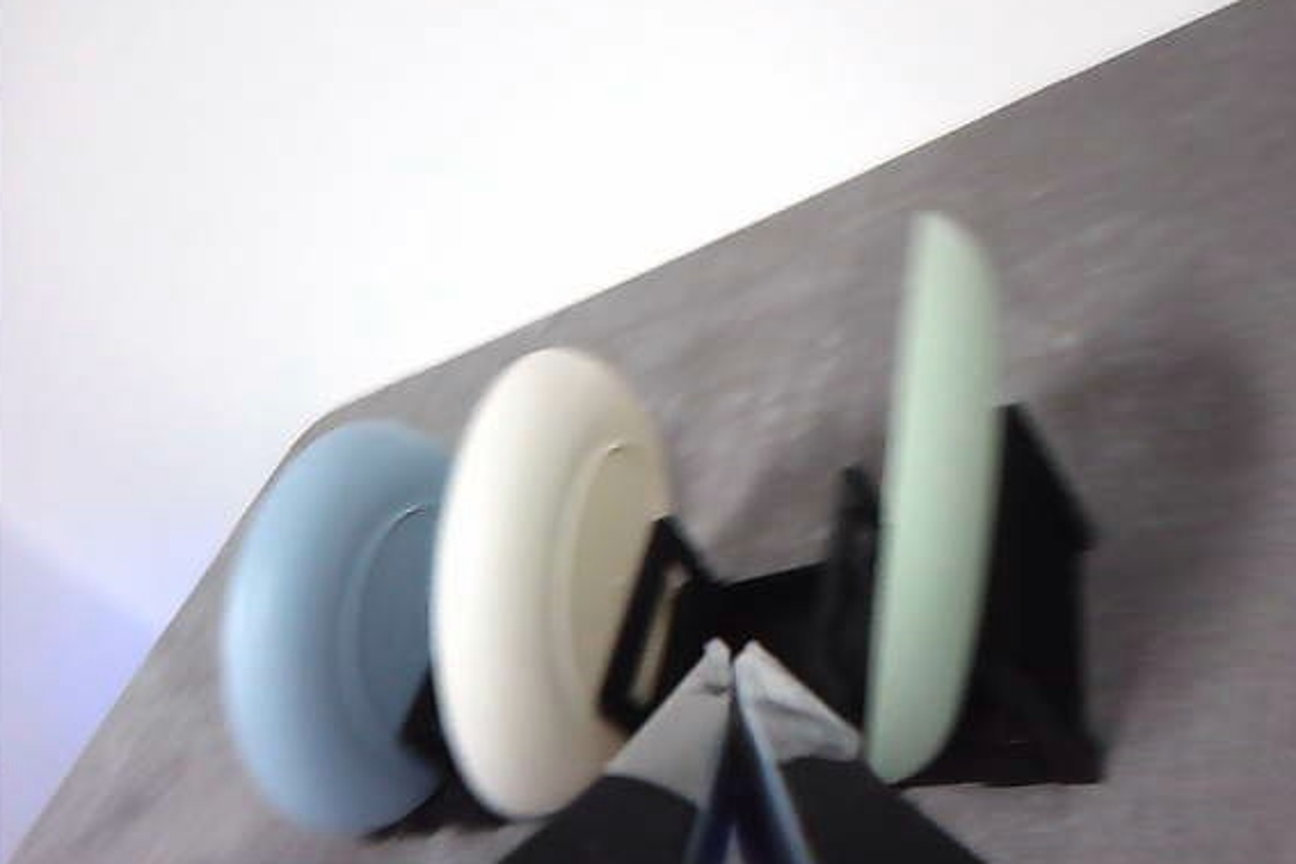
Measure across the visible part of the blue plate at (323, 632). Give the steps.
True span ≈ 18.3 cm
Opposite edges: (328, 830), (337, 430)
Span in pixels = √((337 - 328)² + (830 - 430)²) = 400 px
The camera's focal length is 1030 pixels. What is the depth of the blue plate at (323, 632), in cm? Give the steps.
Depth = focal length × true span / span in pixels = 1030 × 18.3 / 400 = 47.1 cm
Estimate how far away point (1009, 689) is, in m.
0.33
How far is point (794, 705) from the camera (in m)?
0.14
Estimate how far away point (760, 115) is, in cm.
76.7
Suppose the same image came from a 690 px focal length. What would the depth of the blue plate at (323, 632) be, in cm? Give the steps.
Depth = focal length × true span / span in pixels = 690 × 18.3 / 400 = 31.6 cm
